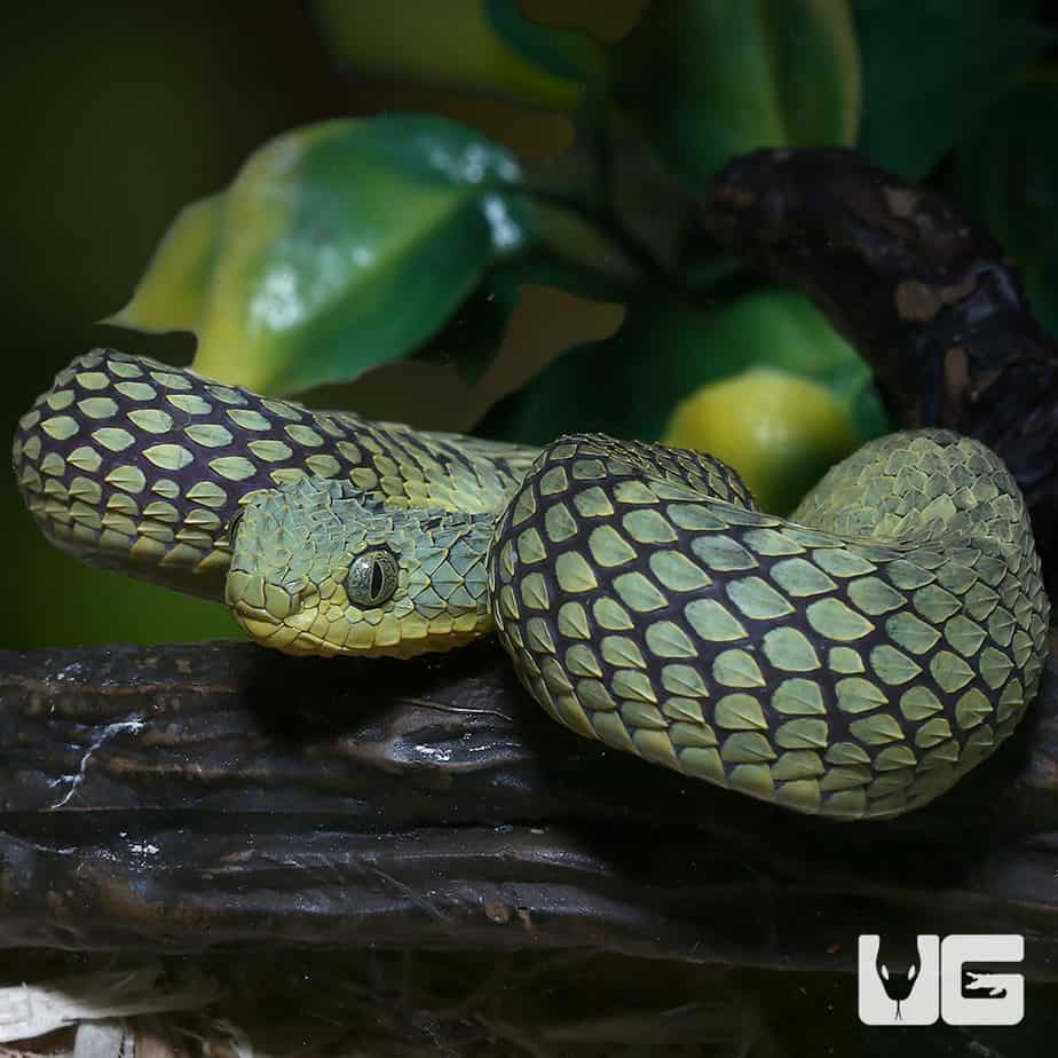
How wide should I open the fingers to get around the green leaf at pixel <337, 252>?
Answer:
About 2.5 cm
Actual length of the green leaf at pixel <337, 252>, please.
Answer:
About 4.5 cm
